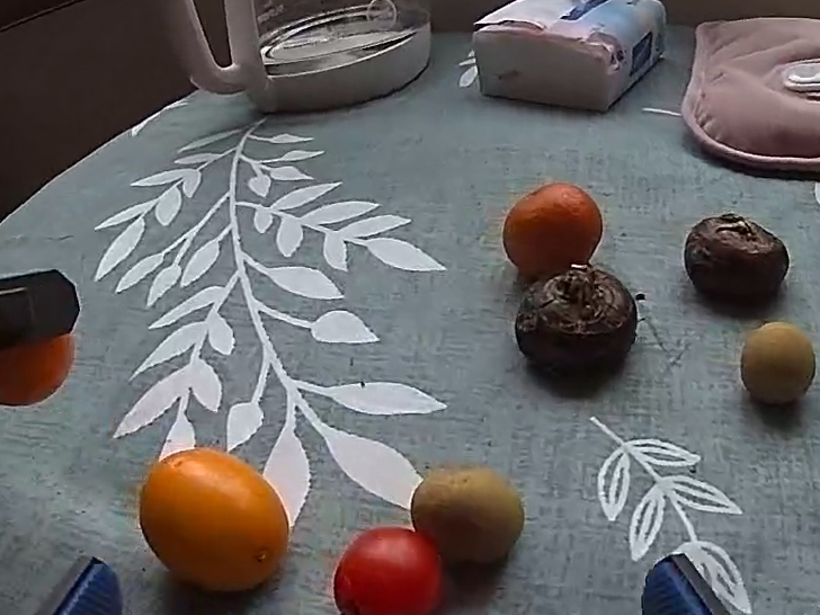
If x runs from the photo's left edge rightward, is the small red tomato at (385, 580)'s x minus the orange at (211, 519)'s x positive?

yes

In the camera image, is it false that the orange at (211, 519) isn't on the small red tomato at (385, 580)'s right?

no

